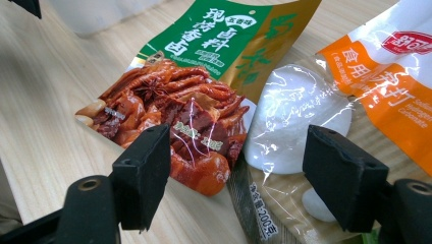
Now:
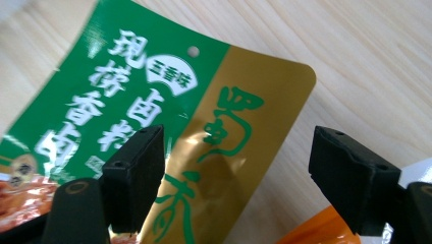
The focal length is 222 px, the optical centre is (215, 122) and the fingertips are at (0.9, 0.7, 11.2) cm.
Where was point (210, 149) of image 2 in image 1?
[269, 40]
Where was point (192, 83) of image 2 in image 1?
[253, 22]
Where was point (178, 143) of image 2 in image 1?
[249, 43]
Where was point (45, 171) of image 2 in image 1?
[169, 56]
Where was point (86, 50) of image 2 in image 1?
[189, 17]
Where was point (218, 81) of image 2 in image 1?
[269, 18]
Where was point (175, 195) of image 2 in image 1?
[250, 63]
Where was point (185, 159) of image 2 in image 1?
[255, 46]
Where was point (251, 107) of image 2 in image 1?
[290, 18]
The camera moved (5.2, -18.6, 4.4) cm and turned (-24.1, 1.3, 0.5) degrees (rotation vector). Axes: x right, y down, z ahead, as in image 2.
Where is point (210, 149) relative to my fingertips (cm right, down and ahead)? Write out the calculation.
Same point in image 1: (269, 40)
Lens distortion: small
Corrected for the turn = (269, 40) rotated by (24.1, -1.3, -0.5) degrees = (278, -95)
Parallax in y = -95 - 149 = -244 px
Pixels from centre = -95 - 122 = -217 px
Depth = (focal length × move down - pixels from centre × move ahead) / parallax = (222 × (-18.6) - (-217) × 4.4) / (-244) = (-4129.2 - (-954.8)) / (-244) = -3174.4 / (-244) = 13.0 cm
Right of the camera = (x - centre x) × depth / focal length = (210 - 215) × 13.0 / 222 = -0.3 cm
Down from the camera = (y - centre y) × depth / focal length = (149 - 122) × 13.0 / 222 = 1.6 cm
From the fingertips = (right, down, depth) - fingertips = (-0.3, 1.6, 13.0) - (0.9, 0.7, 11.2) = (-1.2, 0.9, 1.8) cm
Would the fingertips close on that exact spot? maybe
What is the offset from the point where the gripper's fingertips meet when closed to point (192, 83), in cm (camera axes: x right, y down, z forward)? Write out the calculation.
Same point in image 1: (253, 22)
Lens distortion: small
Corrected for the turn = (253, 22) rotated by (24.1, -1.3, -0.5) degrees = (259, -127)
Parallax in y = -127 - 83 = -210 px
Pixels from centre = -127 - 122 = -249 px
Depth = (focal length × move down - pixels from centre × move ahead) / parallax = (222 × (-18.6) - (-249) × 4.4) / (-210) = (-4129.2 - (-1095.6)) / (-210) = -3033.6 / (-210) = 14.4 cm
Right of the camera = (x - centre x) × depth / focal length = (192 - 215) × 14.4 / 222 = -1.5 cm
Down from the camera = (y - centre y) × depth / focal length = (83 - 122) × 14.4 / 222 = -2.5 cm
From the fingertips = (right, down, depth) - fingertips = (-1.5, -2.5, 14.4) - (0.9, 0.7, 11.2) = (-2.4, -3.2, 3.2) cm
Would the fingertips close on that exact spot? no
